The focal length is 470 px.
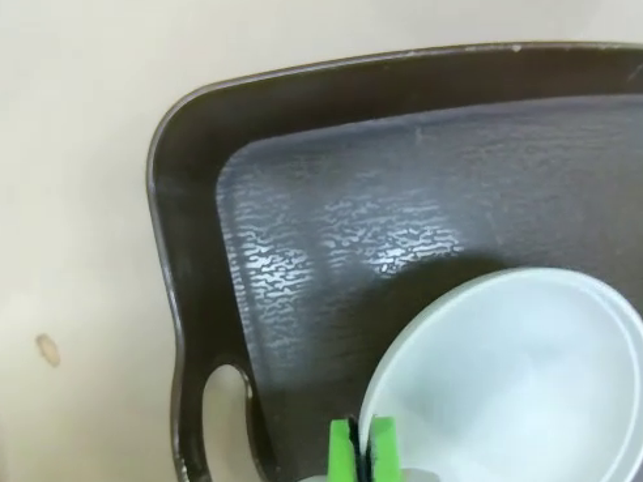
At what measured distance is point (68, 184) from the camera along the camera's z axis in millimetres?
162

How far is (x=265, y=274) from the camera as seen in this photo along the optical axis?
0.176m

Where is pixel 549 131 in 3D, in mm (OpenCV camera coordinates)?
(98, -49, 185)

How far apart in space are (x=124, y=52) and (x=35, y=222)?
7.3cm

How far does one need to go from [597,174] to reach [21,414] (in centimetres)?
27.2

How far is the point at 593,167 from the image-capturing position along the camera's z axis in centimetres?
18.7

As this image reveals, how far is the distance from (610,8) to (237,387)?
0.835 feet

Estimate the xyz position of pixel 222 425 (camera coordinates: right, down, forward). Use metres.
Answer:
(-0.040, 0.073, 0.176)

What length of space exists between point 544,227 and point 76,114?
0.194m

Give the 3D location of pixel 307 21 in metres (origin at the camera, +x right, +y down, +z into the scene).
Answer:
(-0.006, -0.087, 0.175)

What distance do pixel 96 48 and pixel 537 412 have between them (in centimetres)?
22.2

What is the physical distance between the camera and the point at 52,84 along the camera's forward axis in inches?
6.22

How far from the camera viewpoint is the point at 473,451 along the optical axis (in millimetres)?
160

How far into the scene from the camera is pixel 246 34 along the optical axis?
0.561 feet

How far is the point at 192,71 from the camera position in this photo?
16.8 centimetres

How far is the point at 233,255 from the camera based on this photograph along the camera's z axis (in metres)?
0.175

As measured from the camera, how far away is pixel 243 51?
171 millimetres

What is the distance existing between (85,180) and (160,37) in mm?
62
